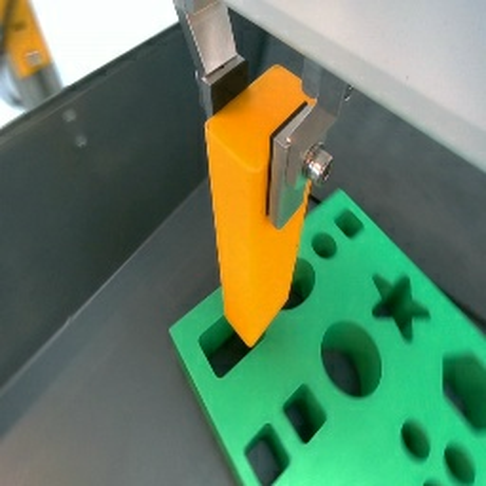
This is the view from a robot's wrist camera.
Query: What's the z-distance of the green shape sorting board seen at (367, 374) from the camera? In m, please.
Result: Approximately 0.276m.
